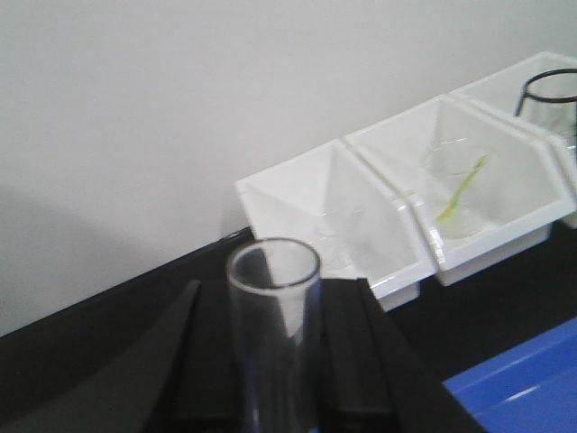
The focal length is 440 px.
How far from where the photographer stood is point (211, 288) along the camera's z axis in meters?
0.106

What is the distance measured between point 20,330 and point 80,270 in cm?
13.5

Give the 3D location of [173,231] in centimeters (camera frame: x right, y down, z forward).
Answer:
(-16.4, 5.1, 68.2)

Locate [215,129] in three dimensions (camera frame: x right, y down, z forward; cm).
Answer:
(-9.2, -9.6, 62.5)

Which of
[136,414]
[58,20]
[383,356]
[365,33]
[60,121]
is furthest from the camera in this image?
[365,33]

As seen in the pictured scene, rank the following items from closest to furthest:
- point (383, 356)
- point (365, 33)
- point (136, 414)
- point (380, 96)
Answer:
point (136, 414) → point (383, 356) → point (365, 33) → point (380, 96)

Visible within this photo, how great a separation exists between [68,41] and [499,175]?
531mm

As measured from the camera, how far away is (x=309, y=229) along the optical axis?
2.049ft

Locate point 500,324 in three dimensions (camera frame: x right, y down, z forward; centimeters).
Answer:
(22.0, 12.6, 44.8)

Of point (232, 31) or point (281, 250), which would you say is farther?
point (232, 31)

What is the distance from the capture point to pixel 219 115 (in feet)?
2.023

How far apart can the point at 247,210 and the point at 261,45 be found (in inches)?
8.71

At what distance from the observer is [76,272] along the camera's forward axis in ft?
2.194

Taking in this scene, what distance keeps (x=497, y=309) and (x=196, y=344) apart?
17.82 inches

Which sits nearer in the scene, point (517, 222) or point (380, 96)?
point (517, 222)

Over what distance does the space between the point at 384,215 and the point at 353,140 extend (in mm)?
158

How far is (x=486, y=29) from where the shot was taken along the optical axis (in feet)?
2.196

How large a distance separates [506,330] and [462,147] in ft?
0.798

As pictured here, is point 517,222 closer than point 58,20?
Yes

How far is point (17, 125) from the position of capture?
553mm

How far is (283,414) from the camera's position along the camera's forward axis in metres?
0.090

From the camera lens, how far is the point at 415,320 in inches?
18.94

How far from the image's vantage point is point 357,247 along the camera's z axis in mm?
559
